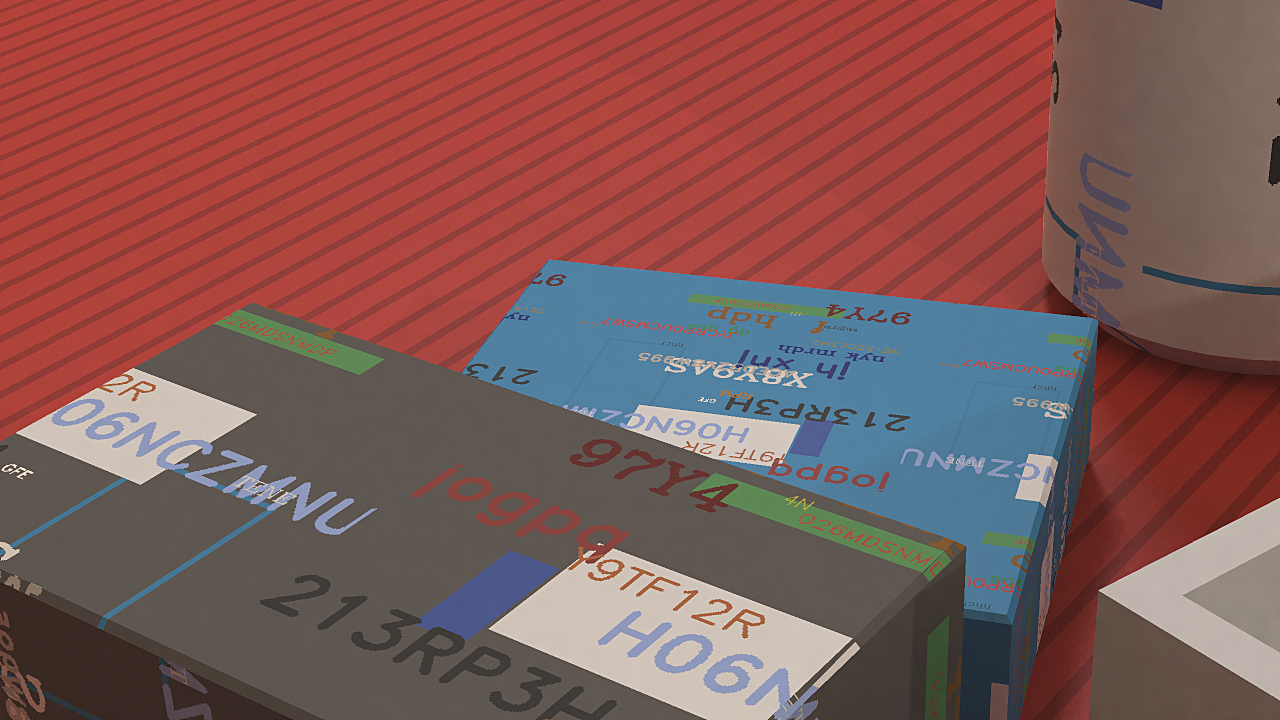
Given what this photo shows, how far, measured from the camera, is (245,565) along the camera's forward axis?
0.217 m

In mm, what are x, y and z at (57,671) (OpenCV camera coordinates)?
(-57, 30, 218)

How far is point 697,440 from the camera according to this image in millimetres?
309

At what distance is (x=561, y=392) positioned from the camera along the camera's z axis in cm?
32.2

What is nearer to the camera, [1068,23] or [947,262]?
[1068,23]

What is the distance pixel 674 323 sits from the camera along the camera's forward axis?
13.38 inches

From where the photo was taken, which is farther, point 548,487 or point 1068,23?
point 1068,23

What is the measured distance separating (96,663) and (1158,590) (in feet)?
0.324

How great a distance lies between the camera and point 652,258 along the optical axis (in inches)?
16.39

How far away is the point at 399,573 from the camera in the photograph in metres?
0.215

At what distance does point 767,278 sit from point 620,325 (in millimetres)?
73

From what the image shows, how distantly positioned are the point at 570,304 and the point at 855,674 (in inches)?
5.93

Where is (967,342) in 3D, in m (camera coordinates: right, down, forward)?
(0.048, -0.003, 0.331)

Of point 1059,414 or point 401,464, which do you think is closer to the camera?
point 401,464

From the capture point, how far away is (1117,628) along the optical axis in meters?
0.188

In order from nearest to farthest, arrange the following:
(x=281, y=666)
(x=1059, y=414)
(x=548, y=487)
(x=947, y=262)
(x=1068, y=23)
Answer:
(x=281, y=666) → (x=548, y=487) → (x=1059, y=414) → (x=1068, y=23) → (x=947, y=262)

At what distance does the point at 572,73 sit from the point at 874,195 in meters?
0.093

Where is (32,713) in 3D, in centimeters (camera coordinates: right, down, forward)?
(-6.1, 3.5, 22.5)

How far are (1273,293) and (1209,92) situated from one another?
35 millimetres

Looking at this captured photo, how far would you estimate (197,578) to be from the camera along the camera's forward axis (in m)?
0.215

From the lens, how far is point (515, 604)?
0.210 metres

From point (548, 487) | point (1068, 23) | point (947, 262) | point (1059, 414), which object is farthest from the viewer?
point (947, 262)
